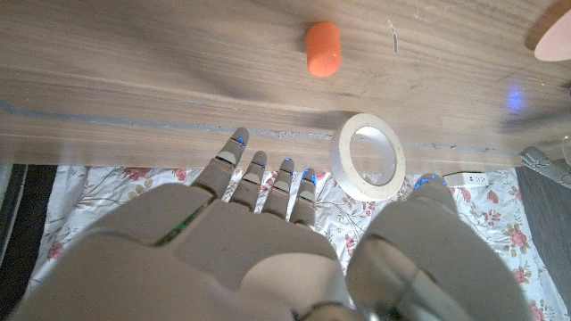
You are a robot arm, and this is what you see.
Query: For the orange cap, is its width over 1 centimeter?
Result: yep
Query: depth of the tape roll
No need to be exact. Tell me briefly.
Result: About 27 centimeters from the camera.
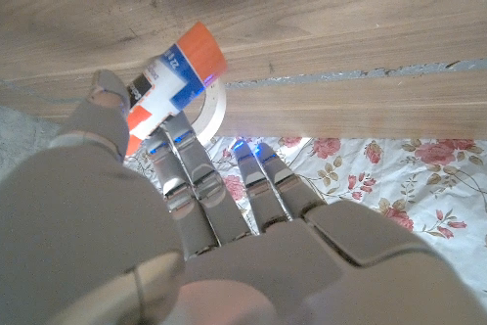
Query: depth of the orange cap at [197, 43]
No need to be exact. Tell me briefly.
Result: About 11 centimeters from the camera.
